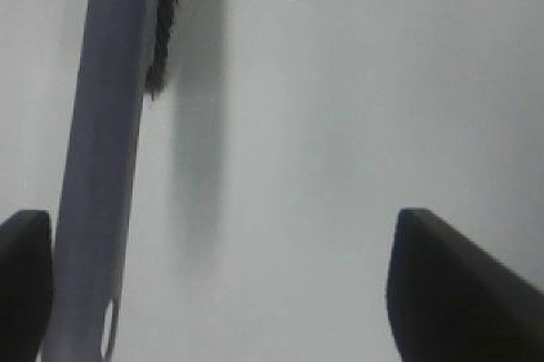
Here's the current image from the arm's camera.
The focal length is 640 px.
TCP approach distance the brush handle seen at [111, 125] (cm) = 14.6
the brush handle seen at [111, 125] left-right relation to gripper = left
